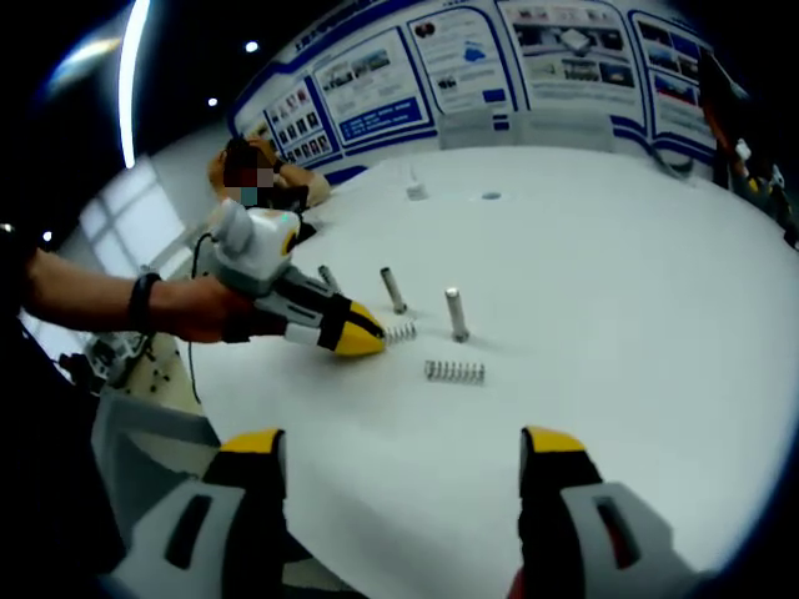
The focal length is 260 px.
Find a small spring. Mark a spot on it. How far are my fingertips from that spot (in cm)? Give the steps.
Where the fingertips would meet: pixel (411, 429), depth ≈ 12.5 cm
Small spring: pixel (437, 371), depth ≈ 23.0 cm
Ahead = object depth - fingertip depth = 23.0 - 12.5 = 10.5 cm
Right of the fingertips ≈ 2.6 cm
Down from the fingertips ≈ -0.6 cm
Straight-line distance = sqrt(ahead^2 + right^2 + down^2) = sqrt(10.5^2 + 2.6^2 + (-0.6)^2) = 10.8 cm
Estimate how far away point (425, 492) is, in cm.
15.5
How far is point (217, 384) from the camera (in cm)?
30.4
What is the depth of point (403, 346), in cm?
26.5
